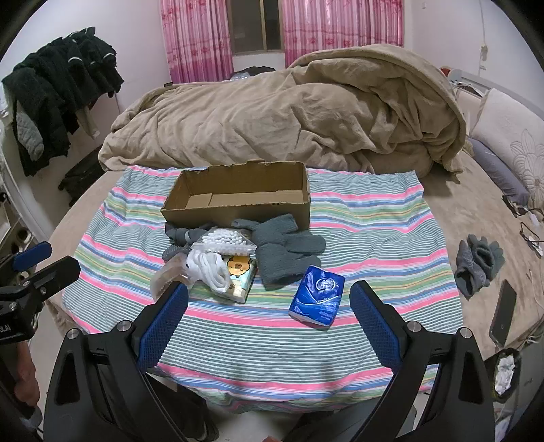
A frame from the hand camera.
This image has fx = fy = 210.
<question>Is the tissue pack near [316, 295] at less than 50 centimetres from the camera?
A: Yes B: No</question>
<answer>A</answer>
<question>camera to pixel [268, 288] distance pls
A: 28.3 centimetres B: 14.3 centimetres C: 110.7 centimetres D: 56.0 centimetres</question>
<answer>A</answer>
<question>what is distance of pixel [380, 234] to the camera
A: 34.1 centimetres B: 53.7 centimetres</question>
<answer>A</answer>
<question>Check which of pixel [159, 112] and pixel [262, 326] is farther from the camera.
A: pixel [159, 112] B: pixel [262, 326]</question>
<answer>A</answer>
